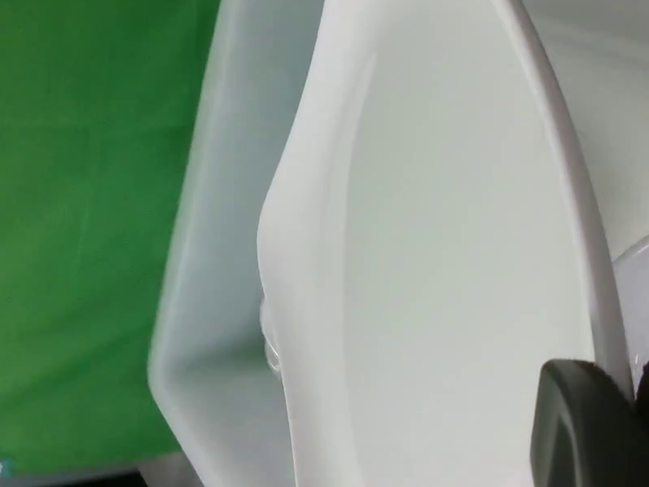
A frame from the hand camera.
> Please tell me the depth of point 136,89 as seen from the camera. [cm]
54.8 cm.
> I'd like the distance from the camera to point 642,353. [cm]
33.3 cm.
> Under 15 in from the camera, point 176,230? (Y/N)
N.
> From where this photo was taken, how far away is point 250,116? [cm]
54.6 cm.
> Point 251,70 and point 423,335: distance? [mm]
341 mm.
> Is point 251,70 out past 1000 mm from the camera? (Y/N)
N.
